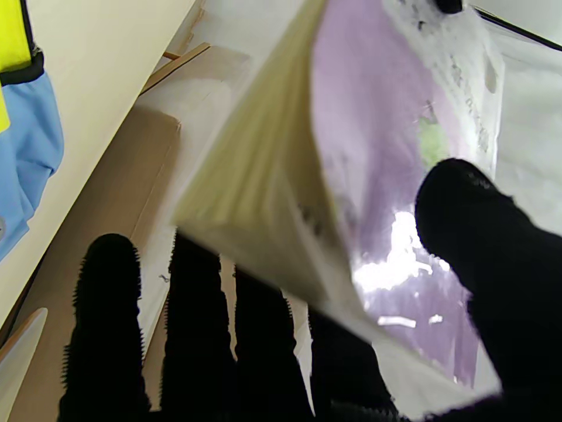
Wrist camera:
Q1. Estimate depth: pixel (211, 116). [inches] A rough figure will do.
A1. 24

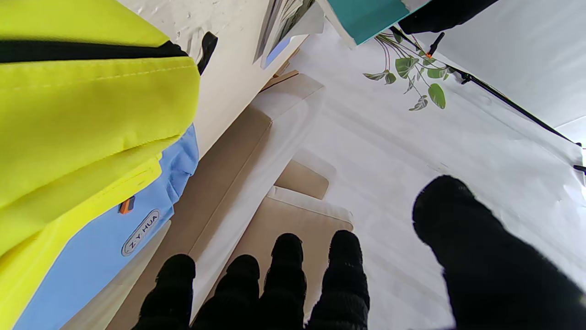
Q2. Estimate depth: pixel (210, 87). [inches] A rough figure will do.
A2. 13

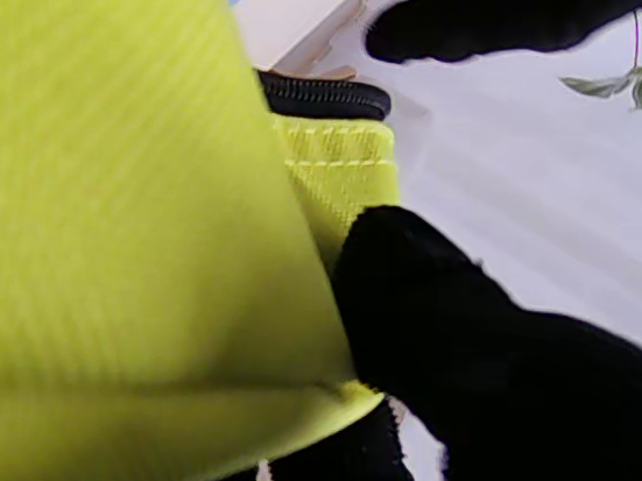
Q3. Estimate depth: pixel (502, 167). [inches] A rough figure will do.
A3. 27

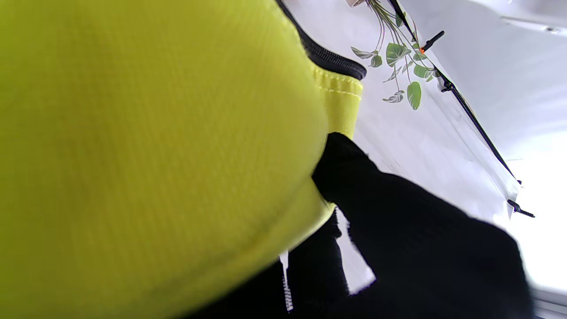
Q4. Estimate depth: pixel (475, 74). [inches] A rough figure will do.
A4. 34

